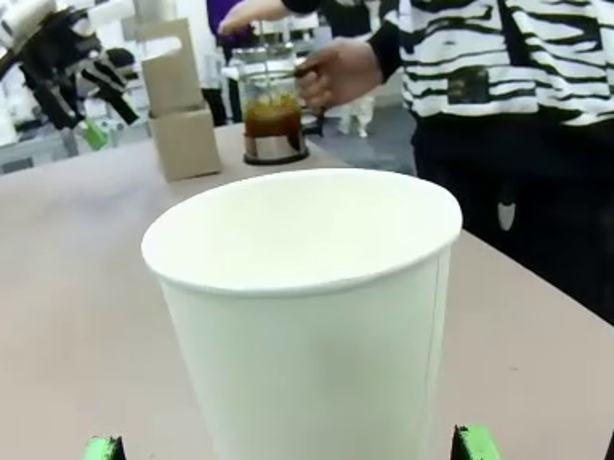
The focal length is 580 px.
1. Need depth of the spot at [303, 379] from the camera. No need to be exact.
Depth: 5 in.
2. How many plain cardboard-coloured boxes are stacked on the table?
There are two boxes in the stack.
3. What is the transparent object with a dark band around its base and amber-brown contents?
It is a glass pot holding a brown liquid, resembling a French press.
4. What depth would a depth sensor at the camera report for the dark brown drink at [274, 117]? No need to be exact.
It's about 34 in away.
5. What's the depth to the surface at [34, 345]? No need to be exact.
Roughly 17 in from the viewpoint.
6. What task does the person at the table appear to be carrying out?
The person appears to be preparing a brewed beverage.
